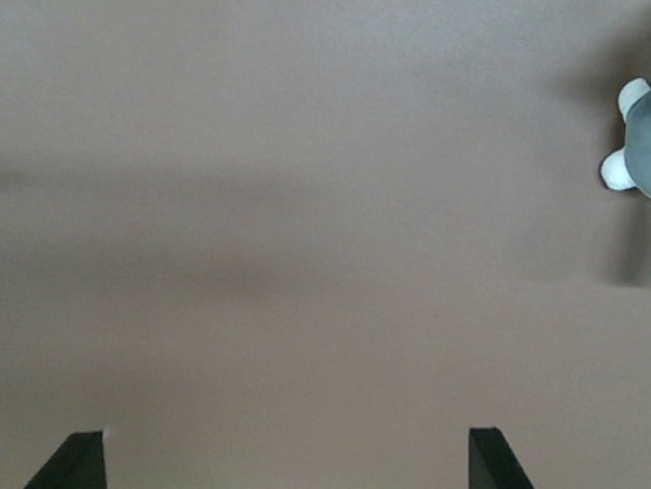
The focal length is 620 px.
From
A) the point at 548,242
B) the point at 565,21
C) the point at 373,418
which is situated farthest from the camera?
the point at 373,418

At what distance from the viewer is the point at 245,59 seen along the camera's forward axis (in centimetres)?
60.9

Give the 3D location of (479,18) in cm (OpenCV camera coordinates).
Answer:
(15.2, -22.3, 59.5)

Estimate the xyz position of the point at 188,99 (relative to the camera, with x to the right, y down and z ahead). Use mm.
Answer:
(-139, -147, 620)

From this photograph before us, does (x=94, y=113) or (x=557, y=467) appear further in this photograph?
(x=557, y=467)

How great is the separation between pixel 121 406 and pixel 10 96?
0.360 m

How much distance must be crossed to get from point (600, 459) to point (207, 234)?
0.517 meters

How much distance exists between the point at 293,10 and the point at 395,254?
0.270m

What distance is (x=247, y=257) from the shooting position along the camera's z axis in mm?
663

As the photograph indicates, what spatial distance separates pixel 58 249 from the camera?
0.664m

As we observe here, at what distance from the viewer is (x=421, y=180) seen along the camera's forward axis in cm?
63.9

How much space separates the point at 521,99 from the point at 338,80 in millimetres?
186

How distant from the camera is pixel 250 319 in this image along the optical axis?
681 millimetres

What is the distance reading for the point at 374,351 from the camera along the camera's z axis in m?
0.689

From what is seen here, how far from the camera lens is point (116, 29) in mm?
602

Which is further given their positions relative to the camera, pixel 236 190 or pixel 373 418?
pixel 373 418

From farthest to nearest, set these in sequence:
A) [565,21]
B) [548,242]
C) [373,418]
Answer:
[373,418]
[548,242]
[565,21]

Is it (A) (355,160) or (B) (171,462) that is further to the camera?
(B) (171,462)

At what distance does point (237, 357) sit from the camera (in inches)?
27.30

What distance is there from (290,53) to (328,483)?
488mm

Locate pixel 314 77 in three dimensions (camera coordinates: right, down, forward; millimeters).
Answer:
(-11, -168, 612)

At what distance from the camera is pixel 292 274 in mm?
667

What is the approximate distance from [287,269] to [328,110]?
0.573 ft
